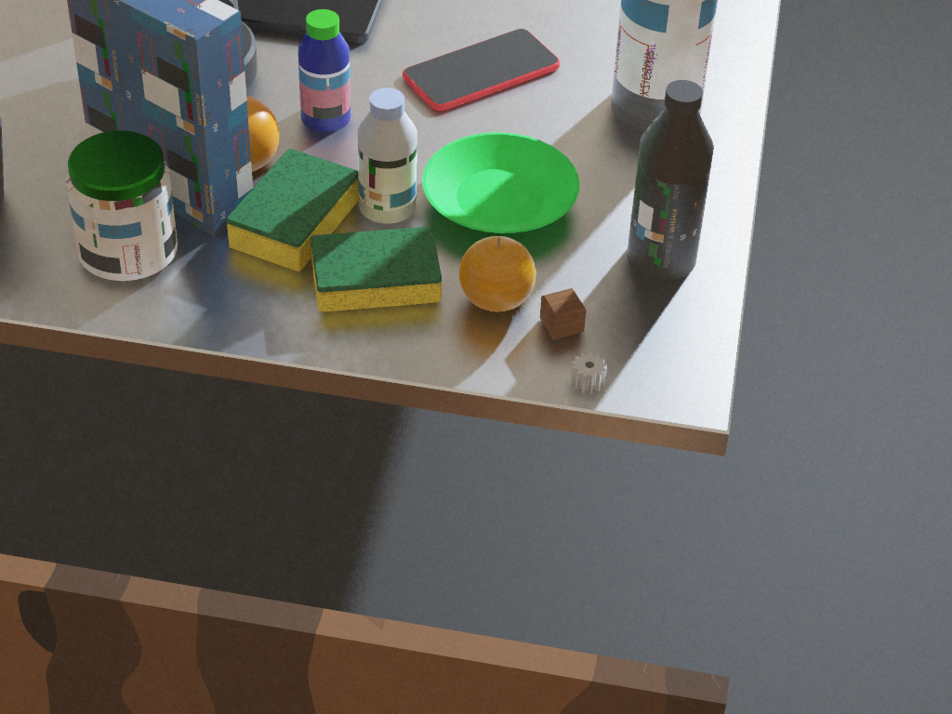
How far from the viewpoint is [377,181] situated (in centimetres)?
161.2

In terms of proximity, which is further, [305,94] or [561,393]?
[305,94]

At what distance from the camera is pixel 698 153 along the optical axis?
59.62 inches

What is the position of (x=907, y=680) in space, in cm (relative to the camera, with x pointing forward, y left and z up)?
(236.7, -55.5, -41.5)

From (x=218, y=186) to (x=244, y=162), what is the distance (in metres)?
0.034

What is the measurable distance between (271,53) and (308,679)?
83.0cm

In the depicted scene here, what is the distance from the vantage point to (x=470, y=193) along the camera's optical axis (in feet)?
5.483

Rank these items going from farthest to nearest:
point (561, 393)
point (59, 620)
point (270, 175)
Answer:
point (270, 175) → point (561, 393) → point (59, 620)

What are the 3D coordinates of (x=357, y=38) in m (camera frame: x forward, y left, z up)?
(1.829, 0.118, 0.316)

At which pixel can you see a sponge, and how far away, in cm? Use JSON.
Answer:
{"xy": [376, 269], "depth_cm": 155.8}

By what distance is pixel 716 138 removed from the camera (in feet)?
5.730

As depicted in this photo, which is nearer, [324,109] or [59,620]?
[59,620]

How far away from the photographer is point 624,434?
1501 mm

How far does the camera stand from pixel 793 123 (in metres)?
3.188

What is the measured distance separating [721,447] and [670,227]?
19.9 cm

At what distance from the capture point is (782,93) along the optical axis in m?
3.247

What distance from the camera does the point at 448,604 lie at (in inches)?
95.66

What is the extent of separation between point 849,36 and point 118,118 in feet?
6.764
